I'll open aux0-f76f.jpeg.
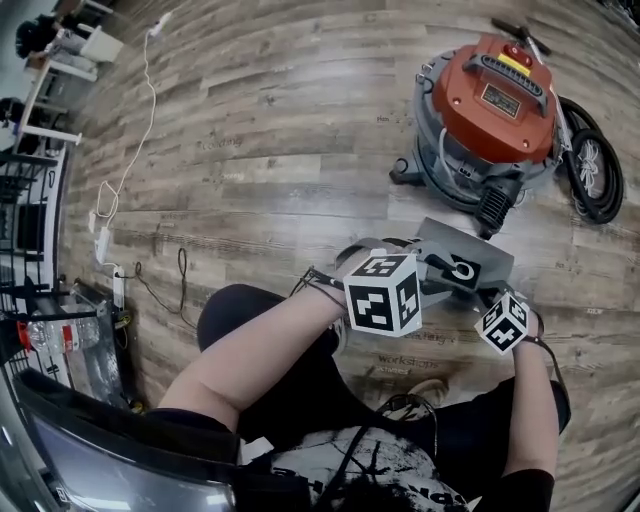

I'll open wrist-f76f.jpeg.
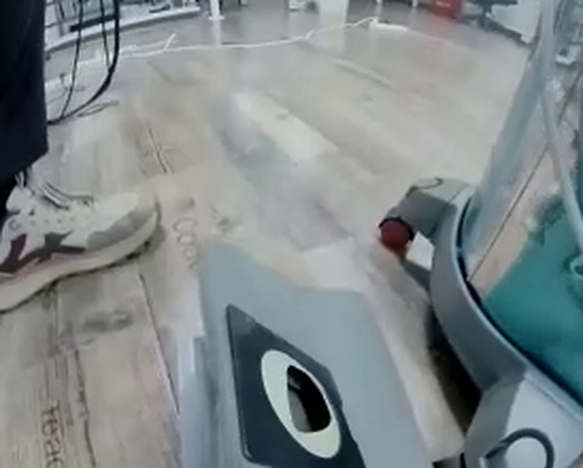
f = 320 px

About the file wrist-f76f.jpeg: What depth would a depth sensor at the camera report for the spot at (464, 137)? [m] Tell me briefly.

Close to 0.741 m.

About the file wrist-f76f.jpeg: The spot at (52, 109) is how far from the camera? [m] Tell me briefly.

Estimated at 0.908 m.

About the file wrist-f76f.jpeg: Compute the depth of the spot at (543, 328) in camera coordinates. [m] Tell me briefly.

Roughly 0.202 m from the viewpoint.

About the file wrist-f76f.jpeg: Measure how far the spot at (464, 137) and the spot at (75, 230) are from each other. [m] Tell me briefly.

Roughly 0.802 m in a straight line.

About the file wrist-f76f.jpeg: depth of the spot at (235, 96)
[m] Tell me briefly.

About 0.856 m.

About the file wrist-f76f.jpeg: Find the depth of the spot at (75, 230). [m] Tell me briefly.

Looks like 0.341 m.

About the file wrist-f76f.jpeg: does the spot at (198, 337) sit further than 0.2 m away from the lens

Yes.

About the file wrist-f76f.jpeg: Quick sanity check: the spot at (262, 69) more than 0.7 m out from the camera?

Yes.

